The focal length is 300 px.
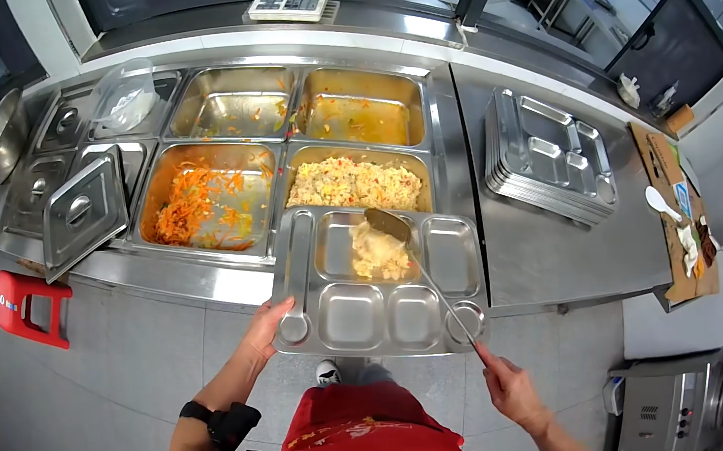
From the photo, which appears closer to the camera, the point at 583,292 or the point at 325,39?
the point at 583,292

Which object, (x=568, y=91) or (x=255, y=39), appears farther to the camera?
(x=568, y=91)

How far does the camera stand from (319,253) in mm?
527

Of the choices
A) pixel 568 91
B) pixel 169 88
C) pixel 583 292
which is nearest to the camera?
pixel 583 292

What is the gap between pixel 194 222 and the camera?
2.137ft

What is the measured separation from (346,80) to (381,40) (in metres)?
0.168

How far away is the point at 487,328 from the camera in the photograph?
0.479 m

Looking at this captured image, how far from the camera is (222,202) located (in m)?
0.681

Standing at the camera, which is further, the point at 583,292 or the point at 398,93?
the point at 398,93

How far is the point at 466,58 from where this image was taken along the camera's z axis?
0.776 m

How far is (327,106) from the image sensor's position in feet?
2.643

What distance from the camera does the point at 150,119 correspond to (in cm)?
64.7

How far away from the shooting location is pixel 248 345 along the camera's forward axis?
1.376 feet

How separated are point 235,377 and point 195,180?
0.522 m

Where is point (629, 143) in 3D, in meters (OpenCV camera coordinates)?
(1.463, -0.452, 1.121)

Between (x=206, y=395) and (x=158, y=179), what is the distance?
54.0cm

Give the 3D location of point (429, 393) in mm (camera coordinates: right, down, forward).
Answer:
(325, 823, 1290)

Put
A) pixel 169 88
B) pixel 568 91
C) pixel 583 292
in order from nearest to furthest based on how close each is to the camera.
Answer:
pixel 583 292, pixel 169 88, pixel 568 91

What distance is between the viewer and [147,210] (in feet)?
1.866

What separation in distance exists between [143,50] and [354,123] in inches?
32.50

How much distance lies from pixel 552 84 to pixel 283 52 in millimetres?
898

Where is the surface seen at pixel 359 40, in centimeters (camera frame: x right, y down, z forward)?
(-1.0, -54.1, 76.8)

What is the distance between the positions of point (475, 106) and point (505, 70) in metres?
0.215
